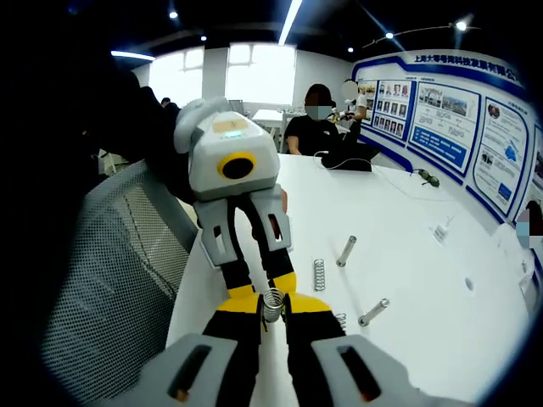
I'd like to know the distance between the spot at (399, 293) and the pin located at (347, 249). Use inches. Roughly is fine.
5 in

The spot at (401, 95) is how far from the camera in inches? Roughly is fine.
77 in

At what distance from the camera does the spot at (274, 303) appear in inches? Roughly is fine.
5 in

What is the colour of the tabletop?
The tabletop is white.

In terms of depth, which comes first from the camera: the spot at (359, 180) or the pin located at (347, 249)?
the pin located at (347, 249)

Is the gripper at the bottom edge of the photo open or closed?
The gripper is nearly closed, with its fingertips close together around a small object.

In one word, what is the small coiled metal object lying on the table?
Spring

